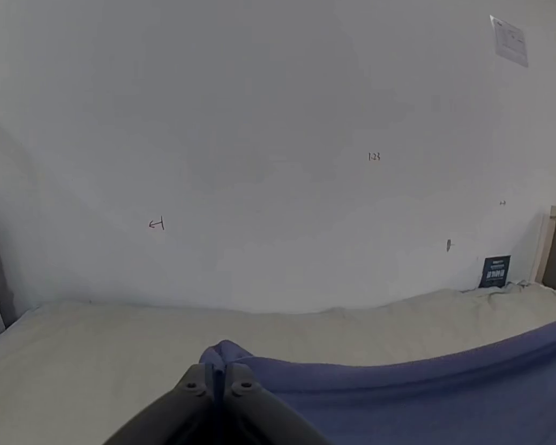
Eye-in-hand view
Tell me how far into the scene the point at (52,294) sits, measured from the camera.
A. 54.6 centimetres
B. 82.2 centimetres
C. 36.3 centimetres
B
If I'm looking through this camera, how far away is the point at (282,259)?
A. 52.6 centimetres
B. 155.9 centimetres
C. 90.6 centimetres
D. 30.6 centimetres
C
How far apart are the point at (316,99) and the point at (92,141) in real space, point to point?
A. 30.3 centimetres
B. 64.3 centimetres
B
What's the range from the camera to the point at (368,84)?
A. 81.8 centimetres
B. 32.0 centimetres
C. 51.2 centimetres
A
Depth estimate for the point at (445,177), please.
A. 43.2 centimetres
B. 136.4 centimetres
C. 63.4 centimetres
D. 93.0 centimetres
D
The point at (167,84) — depth?
A. 46.0 centimetres
B. 73.0 centimetres
B
What is the Euclidean distance between the point at (167,84) and the point at (282,259)?
A. 59.6 centimetres
B. 97.0 centimetres
A
